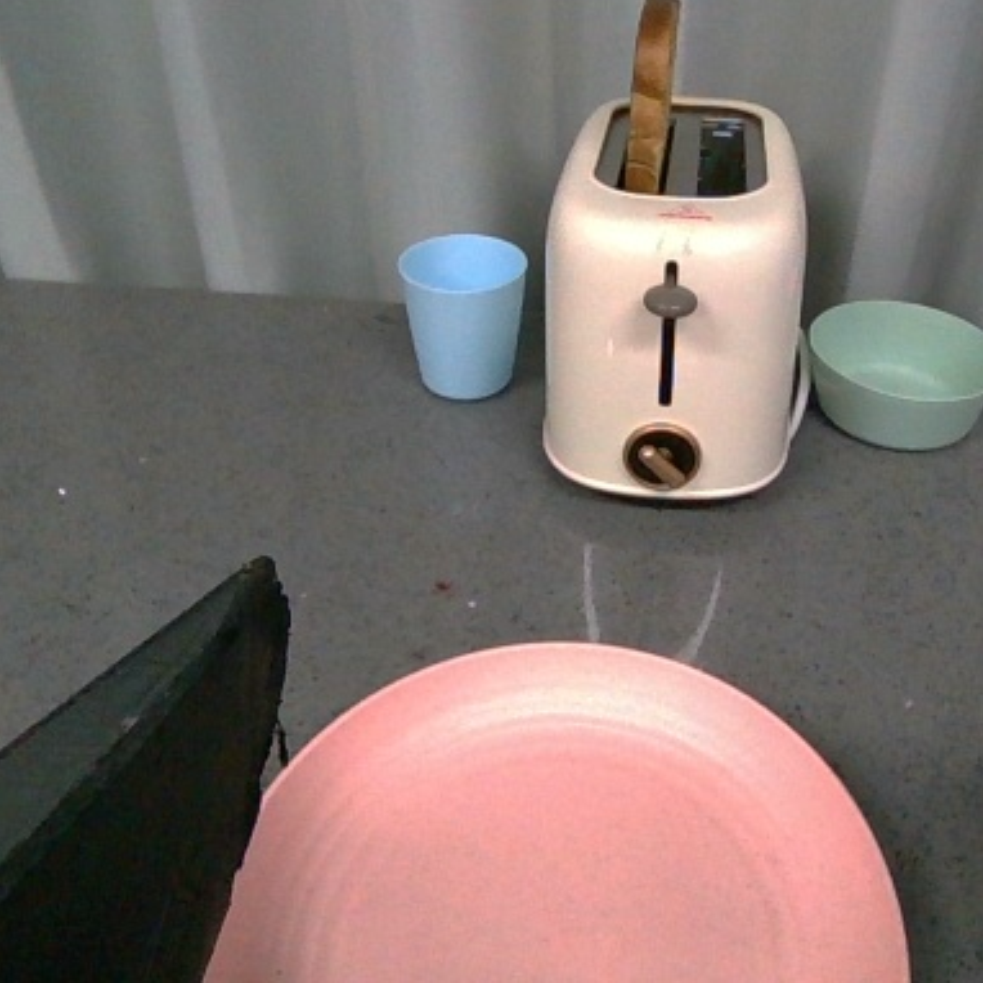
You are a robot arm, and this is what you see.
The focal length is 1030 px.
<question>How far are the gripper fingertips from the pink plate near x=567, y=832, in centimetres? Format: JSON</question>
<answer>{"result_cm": 32.6}</answer>
